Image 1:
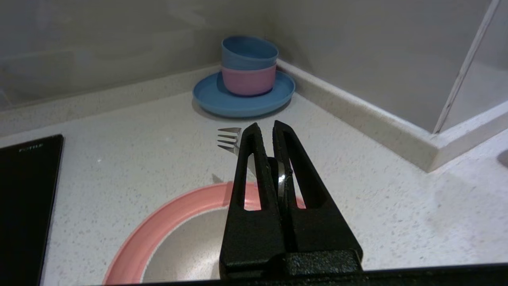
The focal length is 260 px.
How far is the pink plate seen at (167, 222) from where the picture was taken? about 0.233 m
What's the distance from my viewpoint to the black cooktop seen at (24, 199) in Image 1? about 0.301 m
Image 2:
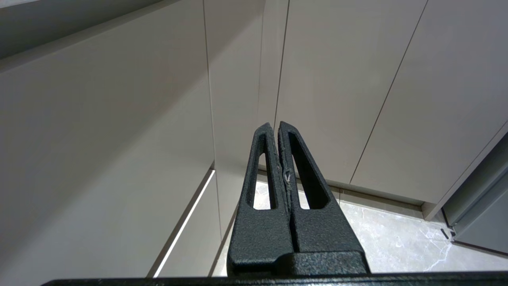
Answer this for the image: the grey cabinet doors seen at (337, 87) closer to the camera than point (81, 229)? no
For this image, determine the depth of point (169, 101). about 0.322 m
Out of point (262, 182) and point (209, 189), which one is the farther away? point (262, 182)
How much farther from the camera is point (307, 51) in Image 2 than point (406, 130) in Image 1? 0.410 m
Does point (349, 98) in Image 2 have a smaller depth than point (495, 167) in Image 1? no
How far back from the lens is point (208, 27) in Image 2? about 0.378 m
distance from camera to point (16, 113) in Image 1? about 0.429 m
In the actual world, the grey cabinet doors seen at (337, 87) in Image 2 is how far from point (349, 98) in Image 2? about 0.055 m
